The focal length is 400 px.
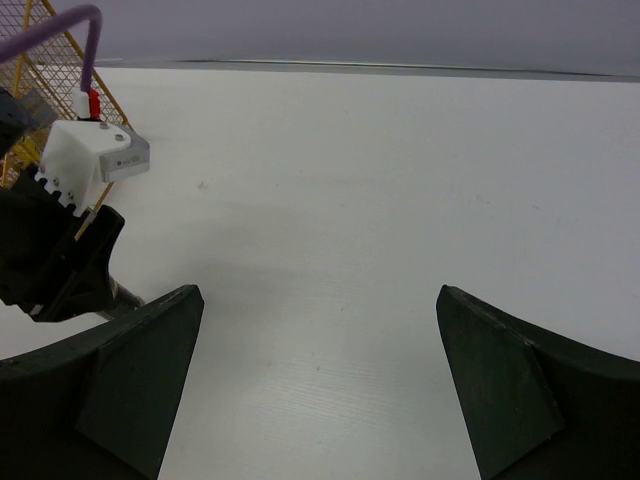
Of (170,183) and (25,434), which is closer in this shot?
(25,434)

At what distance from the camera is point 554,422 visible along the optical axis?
0.236 feet

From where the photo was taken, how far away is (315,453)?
363 mm

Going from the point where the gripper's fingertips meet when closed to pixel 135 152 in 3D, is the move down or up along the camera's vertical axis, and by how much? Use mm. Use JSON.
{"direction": "up", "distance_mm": 85}

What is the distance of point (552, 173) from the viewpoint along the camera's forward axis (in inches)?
19.40

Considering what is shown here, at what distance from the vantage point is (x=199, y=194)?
547mm

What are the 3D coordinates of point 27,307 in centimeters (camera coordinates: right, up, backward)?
(-21.9, -5.2, -29.5)

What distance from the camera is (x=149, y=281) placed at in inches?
19.04

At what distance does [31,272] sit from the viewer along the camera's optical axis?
28.3 cm

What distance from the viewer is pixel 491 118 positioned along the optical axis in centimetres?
55.4

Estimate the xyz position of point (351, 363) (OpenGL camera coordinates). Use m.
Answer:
(0.036, -0.127, -0.402)

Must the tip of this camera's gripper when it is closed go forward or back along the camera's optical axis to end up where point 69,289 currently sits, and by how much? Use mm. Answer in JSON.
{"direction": "forward", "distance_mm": 154}

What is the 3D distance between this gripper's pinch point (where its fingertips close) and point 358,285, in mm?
302

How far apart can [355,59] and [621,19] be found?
15.11 inches

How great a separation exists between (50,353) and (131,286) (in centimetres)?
43.6

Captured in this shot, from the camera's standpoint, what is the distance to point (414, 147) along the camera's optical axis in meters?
0.544

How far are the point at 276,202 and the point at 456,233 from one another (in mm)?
230

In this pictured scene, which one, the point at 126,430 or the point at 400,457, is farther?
the point at 400,457

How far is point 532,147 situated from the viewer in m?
0.518

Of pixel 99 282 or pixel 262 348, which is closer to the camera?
pixel 99 282

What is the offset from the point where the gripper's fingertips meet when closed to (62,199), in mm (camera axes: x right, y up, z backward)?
(-183, 49, -132)

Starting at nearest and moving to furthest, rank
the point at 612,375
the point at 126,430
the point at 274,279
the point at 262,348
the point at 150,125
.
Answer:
the point at 612,375 < the point at 126,430 < the point at 262,348 < the point at 274,279 < the point at 150,125

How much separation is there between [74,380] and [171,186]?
52.2 centimetres

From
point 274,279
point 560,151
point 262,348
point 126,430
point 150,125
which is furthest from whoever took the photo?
point 150,125

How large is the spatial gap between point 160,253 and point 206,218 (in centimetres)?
7.3

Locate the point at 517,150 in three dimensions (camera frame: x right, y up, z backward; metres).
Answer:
(0.267, 0.117, -0.519)

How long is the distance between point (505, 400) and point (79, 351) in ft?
0.317
